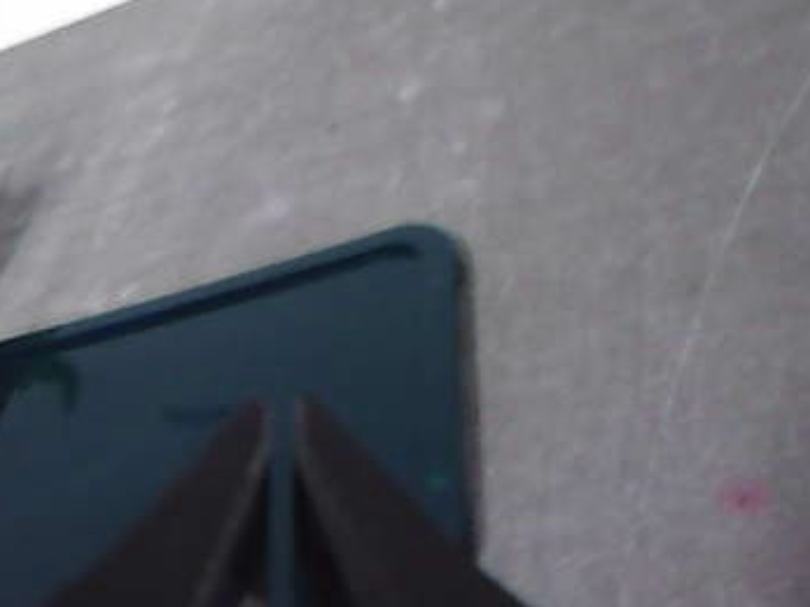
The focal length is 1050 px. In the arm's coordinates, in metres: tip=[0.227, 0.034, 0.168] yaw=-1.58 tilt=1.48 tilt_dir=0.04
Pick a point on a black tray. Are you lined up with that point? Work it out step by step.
Black tray: pixel (152, 447)
Going straight down, the gripper lands: below the picture
Gap right in the picture ≈ -0.113 m
Gap up in the picture ≈ 0.184 m
Picture right, in the arm's axes = (cos(yaw), sin(yaw)) = (cos(-1.58), sin(-1.58)) = (-0.009, -1.000)
Picture up, in the arm's axes = (-sin(yaw), cos(yaw)) = (1.000, -0.009)
Move = gap right · picture right + gap up · picture up = -0.113 · (-0.009, -1.000) + 0.184 · (1.000, -0.009) = (0.185, 0.111) m
Target = tip + move = (0.227, 0.034) + (0.185, 0.111) = (0.412, 0.145) m
Length of the move = √(0.185² + 0.111²) = 0.216 m
Lined up (within 0.02 m)? 0.216 ≥ 0.02, so no
